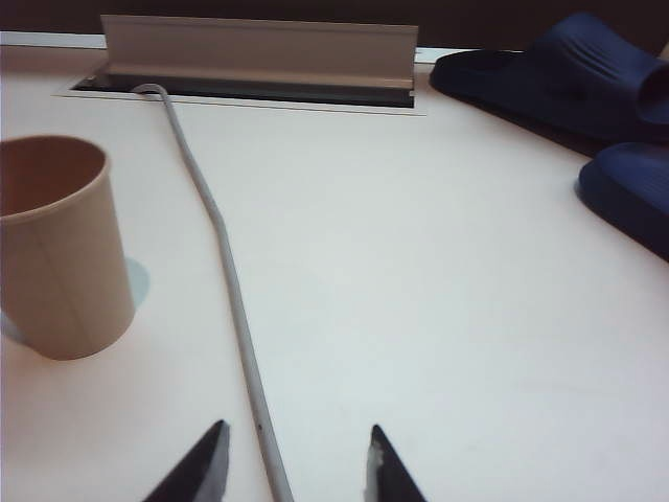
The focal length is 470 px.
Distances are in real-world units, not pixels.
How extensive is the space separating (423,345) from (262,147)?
0.249 meters

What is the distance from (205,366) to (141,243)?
118mm

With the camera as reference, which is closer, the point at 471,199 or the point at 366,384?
the point at 366,384

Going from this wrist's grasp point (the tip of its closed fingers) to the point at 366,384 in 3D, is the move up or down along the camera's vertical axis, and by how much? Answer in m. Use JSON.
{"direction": "down", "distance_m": 0.029}

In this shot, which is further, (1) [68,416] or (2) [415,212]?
(2) [415,212]

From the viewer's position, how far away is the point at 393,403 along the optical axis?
0.734ft

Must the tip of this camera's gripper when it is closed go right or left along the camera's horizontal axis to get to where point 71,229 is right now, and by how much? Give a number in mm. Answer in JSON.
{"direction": "left", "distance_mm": 102}

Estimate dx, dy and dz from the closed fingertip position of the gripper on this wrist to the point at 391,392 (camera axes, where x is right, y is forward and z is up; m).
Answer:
(0.033, 0.132, -0.031)

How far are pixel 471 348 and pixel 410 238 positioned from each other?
0.096 metres

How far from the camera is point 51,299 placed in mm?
213

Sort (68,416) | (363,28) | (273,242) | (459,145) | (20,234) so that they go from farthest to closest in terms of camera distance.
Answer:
(363,28) → (459,145) → (273,242) → (68,416) → (20,234)

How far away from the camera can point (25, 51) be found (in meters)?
0.626

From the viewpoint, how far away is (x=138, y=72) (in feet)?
1.876

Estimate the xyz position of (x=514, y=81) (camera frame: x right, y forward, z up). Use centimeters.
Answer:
(16.3, 44.6, 15.7)

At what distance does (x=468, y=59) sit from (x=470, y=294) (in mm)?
345

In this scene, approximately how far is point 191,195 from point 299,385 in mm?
193

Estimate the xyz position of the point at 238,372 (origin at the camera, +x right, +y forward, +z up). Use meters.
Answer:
(-0.051, 0.237, -0.061)

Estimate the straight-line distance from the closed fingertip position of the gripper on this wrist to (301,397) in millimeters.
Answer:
134

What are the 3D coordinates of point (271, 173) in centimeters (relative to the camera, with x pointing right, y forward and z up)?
(-5.7, 38.9, 6.3)

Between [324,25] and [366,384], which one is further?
[324,25]

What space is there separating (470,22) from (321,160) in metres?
0.289

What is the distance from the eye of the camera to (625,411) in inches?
8.68

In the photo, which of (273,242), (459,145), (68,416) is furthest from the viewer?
(459,145)

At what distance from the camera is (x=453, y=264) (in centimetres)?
30.1

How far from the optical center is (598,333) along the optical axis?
0.258 meters

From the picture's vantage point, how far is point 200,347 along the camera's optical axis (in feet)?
0.817

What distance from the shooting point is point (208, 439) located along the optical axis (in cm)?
8.9
